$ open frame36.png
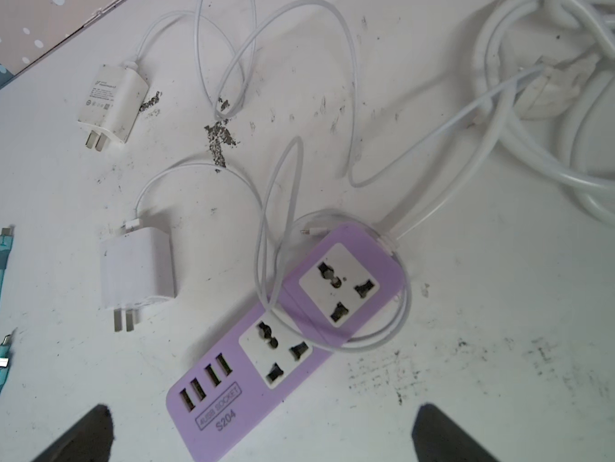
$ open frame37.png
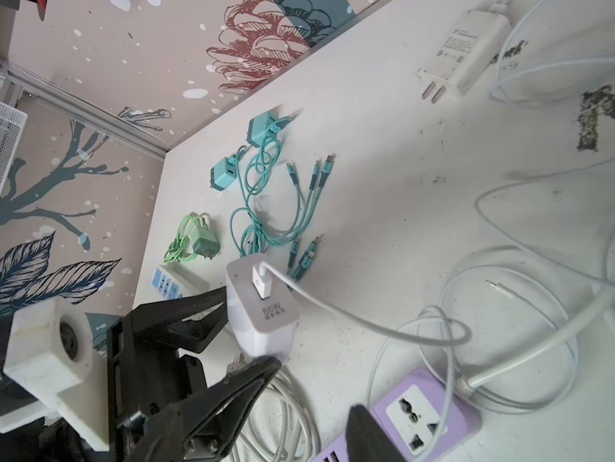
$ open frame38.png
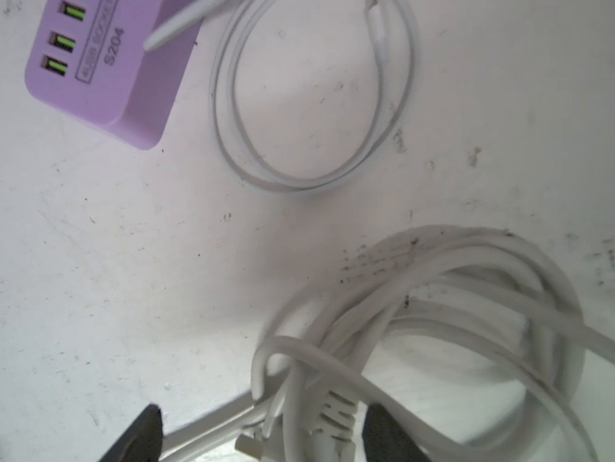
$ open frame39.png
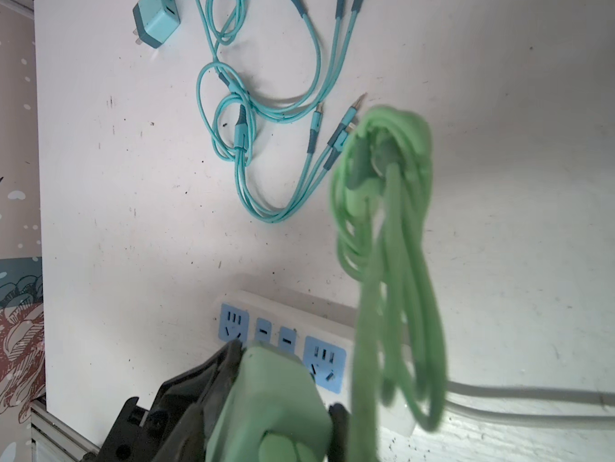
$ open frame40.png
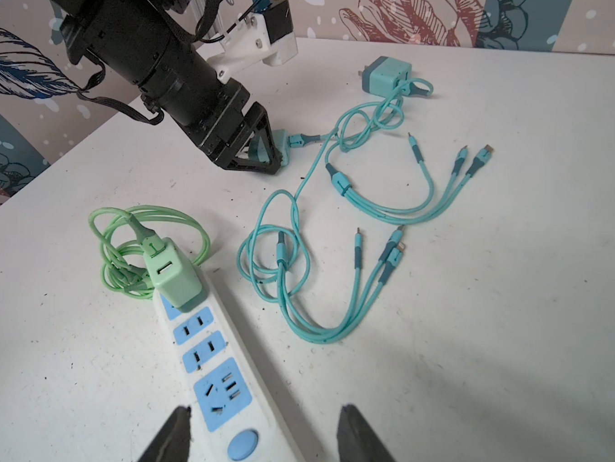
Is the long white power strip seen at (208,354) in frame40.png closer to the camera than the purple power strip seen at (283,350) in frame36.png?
no

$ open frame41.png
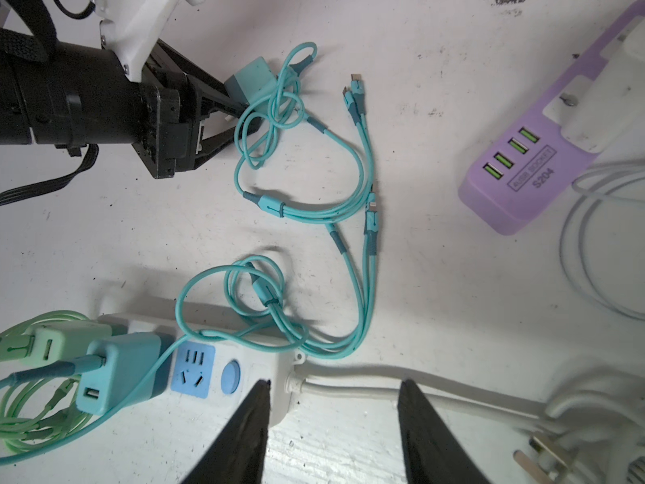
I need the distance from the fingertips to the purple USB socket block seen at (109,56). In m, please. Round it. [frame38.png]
about 0.14 m

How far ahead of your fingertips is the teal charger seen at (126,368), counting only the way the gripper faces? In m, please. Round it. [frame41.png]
about 0.06 m

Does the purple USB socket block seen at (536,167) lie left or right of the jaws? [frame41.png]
right

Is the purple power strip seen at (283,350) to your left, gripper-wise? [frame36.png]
no

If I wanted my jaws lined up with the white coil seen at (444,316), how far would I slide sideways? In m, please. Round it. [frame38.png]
right by 0.08 m

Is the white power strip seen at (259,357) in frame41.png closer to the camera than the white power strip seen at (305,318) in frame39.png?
yes

